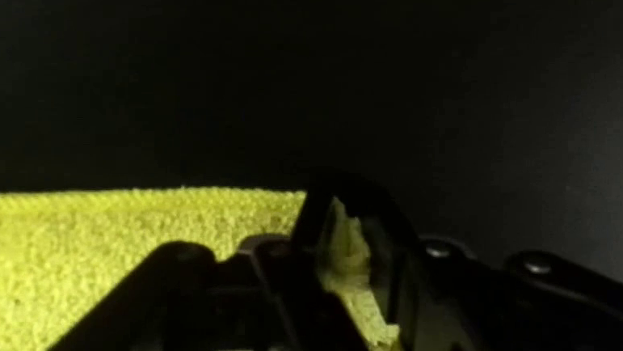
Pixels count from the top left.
What depth would a depth sensor at the camera report for the spot at <313, 276>? I need it in centimetres. Format: JSON
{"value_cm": 11.9}
Give the depth of the spot at <80, 333> relative to the camera. I need it in centimetres. Format: JSON
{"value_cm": 9.7}
Tell me the distance between the camera and the spot at <507, 104>. I need it in centimetres. Format: JSON
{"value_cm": 17.8}
distance from camera to the spot at <597, 53>? I need it in centimetres. Format: JSON
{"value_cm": 17.9}
What distance is the spot at <224, 32> from the camera at? I need it in centimetres. Format: JSON
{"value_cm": 15.1}
